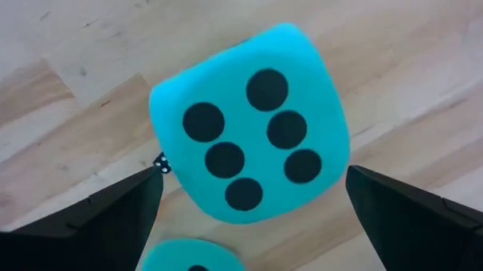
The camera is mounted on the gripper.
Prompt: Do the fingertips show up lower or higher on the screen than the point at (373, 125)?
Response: Lower.

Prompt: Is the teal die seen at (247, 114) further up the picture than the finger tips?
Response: Yes.

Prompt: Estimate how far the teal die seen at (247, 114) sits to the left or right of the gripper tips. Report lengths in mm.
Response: 4 millimeters to the left.

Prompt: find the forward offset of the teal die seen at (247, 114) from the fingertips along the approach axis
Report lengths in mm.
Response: 6 millimeters.

